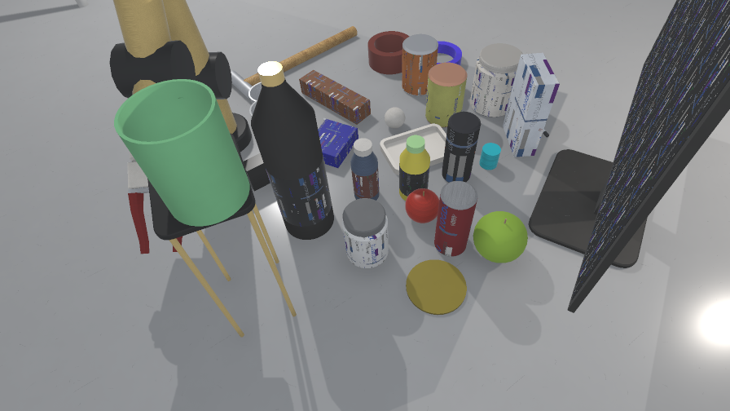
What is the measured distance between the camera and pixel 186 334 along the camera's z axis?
2.151ft

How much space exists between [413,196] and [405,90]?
1.129ft

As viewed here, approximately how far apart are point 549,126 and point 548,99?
0.169 meters

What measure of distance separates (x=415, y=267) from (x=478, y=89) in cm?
40.5

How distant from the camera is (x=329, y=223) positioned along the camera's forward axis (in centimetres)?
75.1

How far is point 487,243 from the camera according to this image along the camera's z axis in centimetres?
65.8

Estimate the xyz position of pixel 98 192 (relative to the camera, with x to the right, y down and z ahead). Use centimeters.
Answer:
(-51.4, -2.4, 84.4)

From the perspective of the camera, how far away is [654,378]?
1.907 feet

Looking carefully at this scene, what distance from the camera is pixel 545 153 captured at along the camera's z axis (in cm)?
84.2

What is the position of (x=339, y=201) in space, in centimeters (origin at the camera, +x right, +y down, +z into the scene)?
(-4.7, -0.8, 79.8)

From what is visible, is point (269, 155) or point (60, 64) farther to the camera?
point (60, 64)

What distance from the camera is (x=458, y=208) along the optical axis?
2.000 ft

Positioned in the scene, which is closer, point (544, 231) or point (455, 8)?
point (544, 231)

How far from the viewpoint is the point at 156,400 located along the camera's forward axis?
1.966ft

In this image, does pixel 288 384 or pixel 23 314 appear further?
pixel 23 314

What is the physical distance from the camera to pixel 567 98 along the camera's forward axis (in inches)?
36.93

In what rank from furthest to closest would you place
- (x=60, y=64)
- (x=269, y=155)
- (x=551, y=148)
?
(x=60, y=64), (x=551, y=148), (x=269, y=155)

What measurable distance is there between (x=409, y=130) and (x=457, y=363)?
1.517 ft

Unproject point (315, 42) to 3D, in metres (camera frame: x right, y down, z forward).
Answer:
(-0.127, -0.419, 1.125)

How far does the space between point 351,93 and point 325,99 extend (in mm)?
61

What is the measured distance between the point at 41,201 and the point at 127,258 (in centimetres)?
25.4

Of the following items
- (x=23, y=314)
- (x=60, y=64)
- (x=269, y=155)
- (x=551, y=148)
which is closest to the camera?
(x=269, y=155)

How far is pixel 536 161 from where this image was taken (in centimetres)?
83.0
